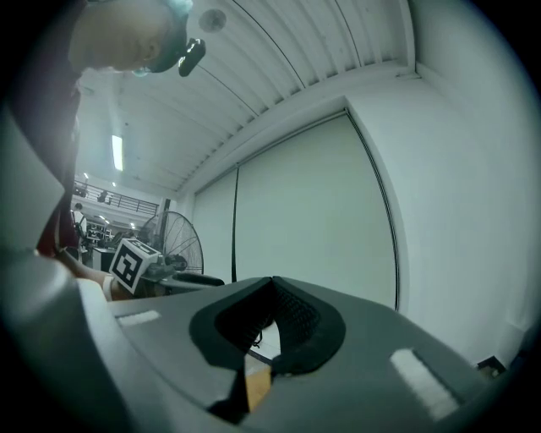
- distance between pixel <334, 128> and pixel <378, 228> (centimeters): 108.9
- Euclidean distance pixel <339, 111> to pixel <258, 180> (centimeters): 129.5
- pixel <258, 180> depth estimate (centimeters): 166.1
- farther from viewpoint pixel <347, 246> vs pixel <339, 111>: pixel <339, 111>
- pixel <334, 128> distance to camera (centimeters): 114.1
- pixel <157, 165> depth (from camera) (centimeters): 222.4
